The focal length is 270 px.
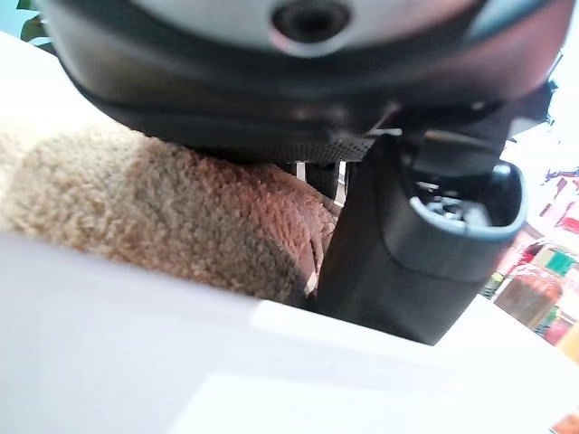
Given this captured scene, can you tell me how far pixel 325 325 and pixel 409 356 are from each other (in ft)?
0.07

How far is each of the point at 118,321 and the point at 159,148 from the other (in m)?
0.05

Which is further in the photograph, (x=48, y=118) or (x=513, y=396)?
(x=513, y=396)

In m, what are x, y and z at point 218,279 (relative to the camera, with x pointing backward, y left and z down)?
(-0.074, 0.023, 0.013)

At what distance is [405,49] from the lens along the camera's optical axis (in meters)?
0.04

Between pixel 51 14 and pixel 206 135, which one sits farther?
pixel 206 135

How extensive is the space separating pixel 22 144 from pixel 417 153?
9.7cm

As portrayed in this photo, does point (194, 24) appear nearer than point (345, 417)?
Yes

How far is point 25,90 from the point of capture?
0.10 metres

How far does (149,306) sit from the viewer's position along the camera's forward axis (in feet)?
0.15

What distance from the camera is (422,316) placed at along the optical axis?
66 mm

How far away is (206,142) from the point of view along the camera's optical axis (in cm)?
6.8

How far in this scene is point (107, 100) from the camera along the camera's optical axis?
0.06m

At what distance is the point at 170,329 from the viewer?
4.7cm

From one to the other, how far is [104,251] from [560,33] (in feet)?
0.32

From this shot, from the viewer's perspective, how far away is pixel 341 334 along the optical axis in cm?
5.9

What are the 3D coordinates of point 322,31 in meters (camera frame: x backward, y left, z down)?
(-0.042, -0.003, -0.031)

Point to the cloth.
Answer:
[155,207]
